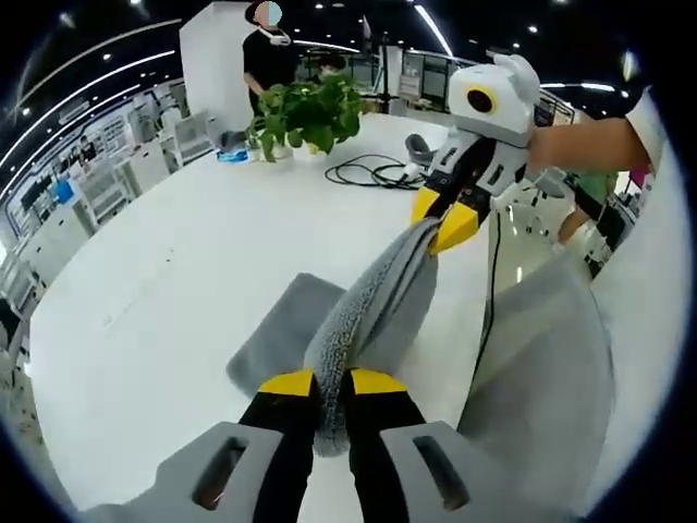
**Roughly how far is the towel at pixel (370,311) from point (330,111) in the actual scene?
A. 0.615 metres
B. 0.362 metres
C. 1.047 metres**
A.

**If you measured from the camera, would the towel at pixel (370,311) or point (432,360) be closer?
A. the towel at pixel (370,311)
B. point (432,360)**
A.

**What's the camera's distance to point (363,292)?
A. 0.125 metres
B. 0.276 metres
C. 0.605 metres**
A.

**Which has the larger distance to the camera, point (537,246) or point (330,111)?
A. point (330,111)
B. point (537,246)**
B.

**How far into the scene is point (235,113), counting from the camera?
A. 3.983 metres
B. 2.282 metres**
B.

**Find the depth of point (426,238).
A. 0.164 metres
B. 0.266 metres**
A.

**Does the gap between the lens and point (491,155) exceed 0.1 metres?
A. No
B. Yes**
B.

